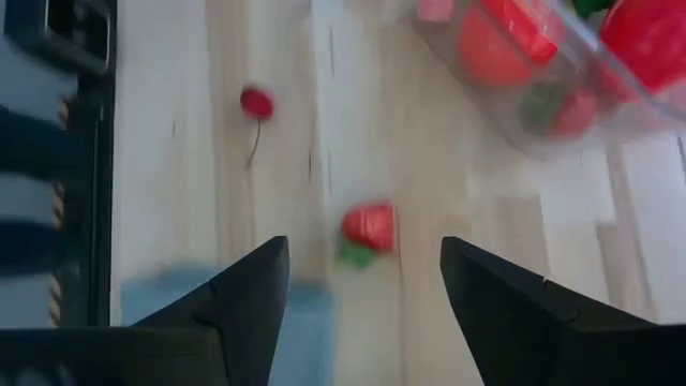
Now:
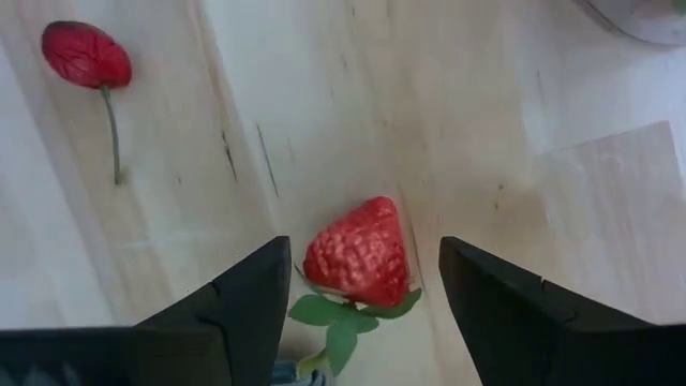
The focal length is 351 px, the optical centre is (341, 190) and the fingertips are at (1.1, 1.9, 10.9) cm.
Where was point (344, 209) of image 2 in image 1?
[363, 205]
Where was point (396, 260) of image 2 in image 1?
[388, 232]
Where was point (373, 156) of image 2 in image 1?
[383, 180]
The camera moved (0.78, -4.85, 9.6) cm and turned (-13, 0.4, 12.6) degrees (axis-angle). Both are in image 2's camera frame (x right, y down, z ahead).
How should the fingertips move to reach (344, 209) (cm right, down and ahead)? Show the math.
Same point in image 1: (363, 205)
Lens distortion: small
Without the rotation = (363, 205) rotated by (13, -0.4, -12.6) degrees = (355, 120)
Disparity in y = 120 - 209 = -89 px
Pixels from centre = 120 - 190 = -70 px
Depth = (focal length * move down - pixels from centre * move ahead) / disparity = (351 * (-4.85) - (-70) * 9.6) / (-89) = (-1702.35 - (-672)) / (-89) = -1030.35 / (-89) = 11.6 cm
Right of the camera = (x - centre x) * depth / focal length = (344 - 341) * 11.6 / 351 = 0.1 cm
Down from the camera = (y - centre y) * depth / focal length = (209 - 190) * 11.6 / 351 = 0.6 cm
From the fingertips = (right, down, depth) - fingertips = (0.1, 0.6, 11.6) - (1.1, 1.9, 10.9) = (-1.0, -1.3, 0.7) cm
Is that point where the fingertips would close? maybe
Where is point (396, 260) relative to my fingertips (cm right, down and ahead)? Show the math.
Same point in image 1: (388, 232)
Lens distortion: small
Without the rotation = (388, 232) rotated by (13, -0.4, -12.6) degrees = (385, 142)
Disparity in y = 142 - 260 = -118 px
Pixels from centre = 142 - 190 = -48 px
Depth = (focal length * move down - pixels from centre * move ahead) / disparity = (351 * (-4.85) - (-48) * 9.6) / (-118) = (-1702.35 - (-460.8)) / (-118) = -1241.55 / (-118) = 10.5 cm
Right of the camera = (x - centre x) * depth / focal length = (396 - 341) * 10.5 / 351 = 1.6 cm
Down from the camera = (y - centre y) * depth / focal length = (260 - 190) * 10.5 / 351 = 2.1 cm
From the fingertips = (right, down, depth) - fingertips = (1.6, 2.1, 10.5) - (1.1, 1.9, 10.9) = (0.5, 0.2, -0.4) cm
Is that point where the fingertips would close? yes
